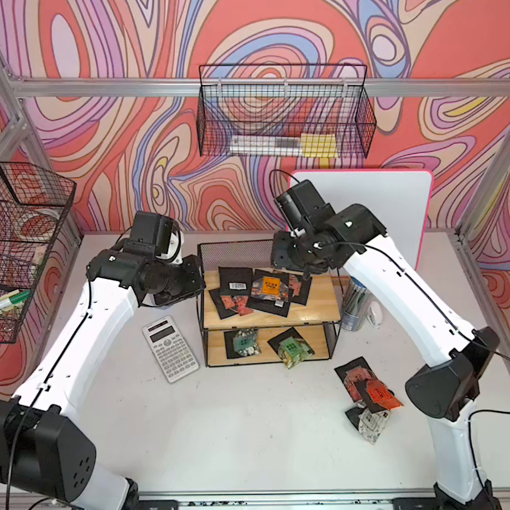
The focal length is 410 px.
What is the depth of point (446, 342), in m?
0.507
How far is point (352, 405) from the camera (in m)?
0.889
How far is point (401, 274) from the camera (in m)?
0.532
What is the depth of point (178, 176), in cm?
112.2
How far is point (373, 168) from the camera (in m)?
1.111
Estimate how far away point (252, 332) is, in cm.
98.1
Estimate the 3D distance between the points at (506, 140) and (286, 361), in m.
0.778
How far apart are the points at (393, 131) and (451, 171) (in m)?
0.222
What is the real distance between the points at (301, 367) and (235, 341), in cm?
16.6
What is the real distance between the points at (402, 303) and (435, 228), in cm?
85.5
